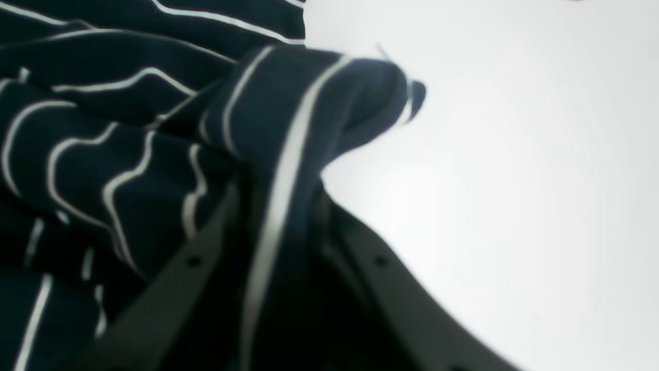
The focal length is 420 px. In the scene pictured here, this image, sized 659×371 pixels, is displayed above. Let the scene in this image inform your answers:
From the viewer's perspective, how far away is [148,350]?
58mm

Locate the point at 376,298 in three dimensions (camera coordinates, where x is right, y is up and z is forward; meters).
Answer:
(0.008, -0.020, 0.073)

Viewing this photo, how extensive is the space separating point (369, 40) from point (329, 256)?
219 millimetres

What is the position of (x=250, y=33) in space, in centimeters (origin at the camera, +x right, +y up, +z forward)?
(-4.2, 7.9, 22.7)

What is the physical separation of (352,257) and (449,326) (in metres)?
0.023

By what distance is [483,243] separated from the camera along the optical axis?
29.9 centimetres

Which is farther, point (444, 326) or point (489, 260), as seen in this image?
point (489, 260)

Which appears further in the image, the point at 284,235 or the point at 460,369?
the point at 284,235

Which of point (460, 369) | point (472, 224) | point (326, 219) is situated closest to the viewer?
point (460, 369)

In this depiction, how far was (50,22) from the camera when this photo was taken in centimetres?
18.7

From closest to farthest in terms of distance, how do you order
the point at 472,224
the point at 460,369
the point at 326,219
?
the point at 460,369
the point at 326,219
the point at 472,224

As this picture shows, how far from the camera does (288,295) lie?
3.75 inches

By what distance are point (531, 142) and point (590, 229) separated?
8.7 centimetres

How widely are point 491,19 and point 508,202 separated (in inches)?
5.20

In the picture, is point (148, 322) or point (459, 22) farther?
point (459, 22)

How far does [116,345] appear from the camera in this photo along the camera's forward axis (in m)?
0.059

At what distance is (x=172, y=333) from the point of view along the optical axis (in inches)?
2.45

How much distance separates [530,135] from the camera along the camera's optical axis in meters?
0.329

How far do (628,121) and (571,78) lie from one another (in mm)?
72

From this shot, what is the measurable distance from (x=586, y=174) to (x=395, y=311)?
0.339 m

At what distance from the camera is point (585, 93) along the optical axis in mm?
361

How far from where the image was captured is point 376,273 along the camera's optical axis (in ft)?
0.264

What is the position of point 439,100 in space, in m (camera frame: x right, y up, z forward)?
(0.072, 0.056, 0.297)
